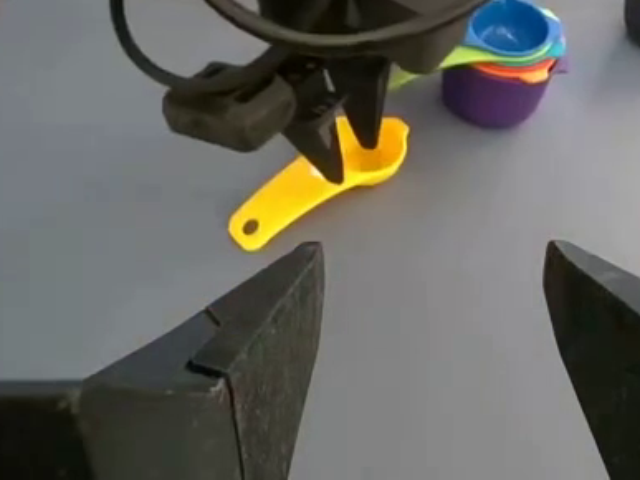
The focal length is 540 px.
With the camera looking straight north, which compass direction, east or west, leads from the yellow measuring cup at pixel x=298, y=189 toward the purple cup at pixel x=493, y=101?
east
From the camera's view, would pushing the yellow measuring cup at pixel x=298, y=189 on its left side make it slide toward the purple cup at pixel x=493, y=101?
yes
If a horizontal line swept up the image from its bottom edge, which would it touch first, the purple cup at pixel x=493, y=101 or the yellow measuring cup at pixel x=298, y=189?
the yellow measuring cup
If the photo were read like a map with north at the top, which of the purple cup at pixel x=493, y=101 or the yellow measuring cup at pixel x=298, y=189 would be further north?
the purple cup
